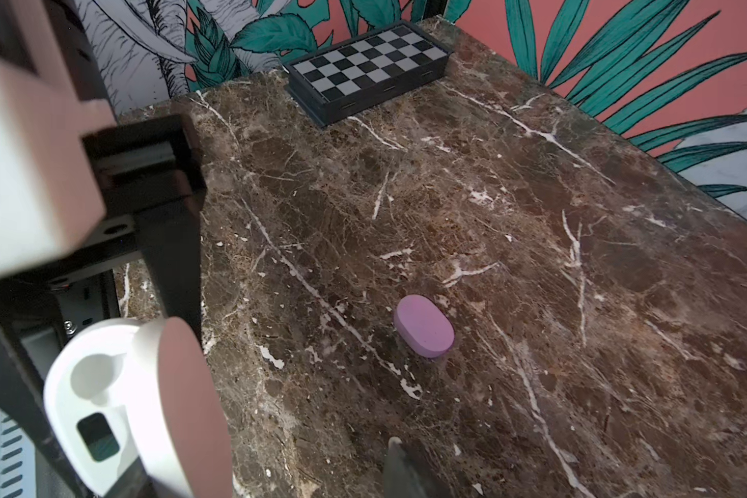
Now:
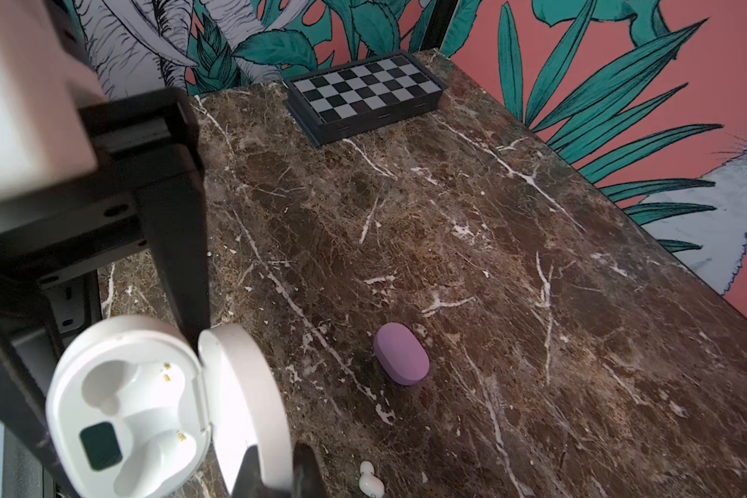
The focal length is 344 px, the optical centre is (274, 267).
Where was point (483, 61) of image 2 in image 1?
[490, 21]
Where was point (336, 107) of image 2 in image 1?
[339, 85]
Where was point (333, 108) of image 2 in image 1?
[336, 86]
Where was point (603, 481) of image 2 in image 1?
[653, 443]
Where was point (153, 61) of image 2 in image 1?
[152, 62]
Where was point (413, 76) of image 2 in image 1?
[416, 45]
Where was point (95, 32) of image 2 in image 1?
[94, 38]
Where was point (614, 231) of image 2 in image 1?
[647, 181]
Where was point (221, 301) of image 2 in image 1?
[235, 288]
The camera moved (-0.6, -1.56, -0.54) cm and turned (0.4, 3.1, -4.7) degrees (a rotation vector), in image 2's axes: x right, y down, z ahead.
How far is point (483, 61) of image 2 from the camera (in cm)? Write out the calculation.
In image 1: (490, 21)
Lens distortion: small, but non-square pixels can throw off triangulation
Depth by eye ~ 66.2 cm
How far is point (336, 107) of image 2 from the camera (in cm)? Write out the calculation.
In image 1: (339, 85)
Lens distortion: small, but non-square pixels can throw off triangulation
Depth by eye ~ 53.5 cm
